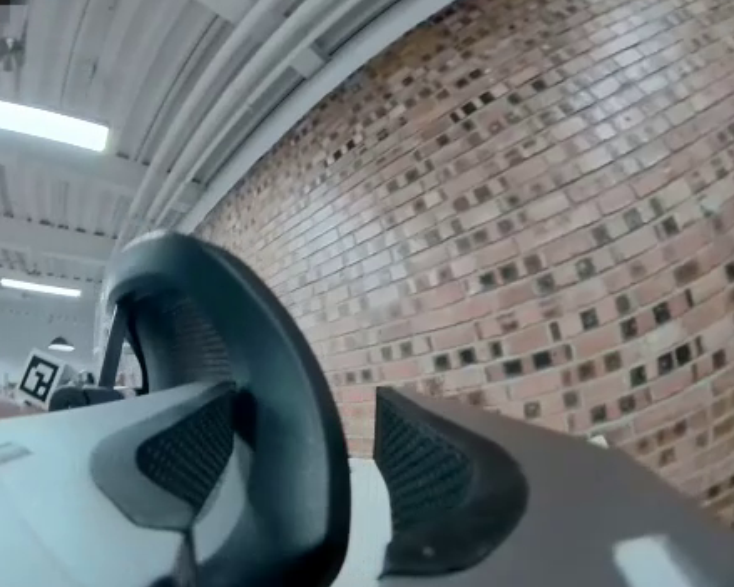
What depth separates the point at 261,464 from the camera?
0.091 m

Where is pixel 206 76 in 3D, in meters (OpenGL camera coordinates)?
(-1.087, 1.560, -1.152)

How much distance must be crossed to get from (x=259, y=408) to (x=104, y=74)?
8.698 feet

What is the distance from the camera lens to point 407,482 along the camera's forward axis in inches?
3.41

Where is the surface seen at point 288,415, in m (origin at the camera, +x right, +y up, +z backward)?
(-0.028, -0.047, -0.089)

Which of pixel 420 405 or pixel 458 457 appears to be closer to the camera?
pixel 458 457

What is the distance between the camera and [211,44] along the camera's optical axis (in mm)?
1093

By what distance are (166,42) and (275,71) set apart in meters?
0.899

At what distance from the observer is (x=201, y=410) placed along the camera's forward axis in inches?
2.74

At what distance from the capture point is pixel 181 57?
1.068m

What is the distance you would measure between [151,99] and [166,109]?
0.560ft

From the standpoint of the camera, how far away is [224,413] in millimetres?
86

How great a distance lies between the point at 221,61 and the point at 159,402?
7.022 feet

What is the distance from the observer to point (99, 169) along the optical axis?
1.453 m

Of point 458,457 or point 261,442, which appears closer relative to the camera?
point 458,457

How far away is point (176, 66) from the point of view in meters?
1.106

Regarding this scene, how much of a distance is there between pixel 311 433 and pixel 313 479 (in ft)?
0.062

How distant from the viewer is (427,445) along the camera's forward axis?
0.250 feet

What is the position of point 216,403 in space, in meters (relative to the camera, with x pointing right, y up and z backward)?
(-0.053, -0.043, -0.079)

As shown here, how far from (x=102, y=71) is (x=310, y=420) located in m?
2.655
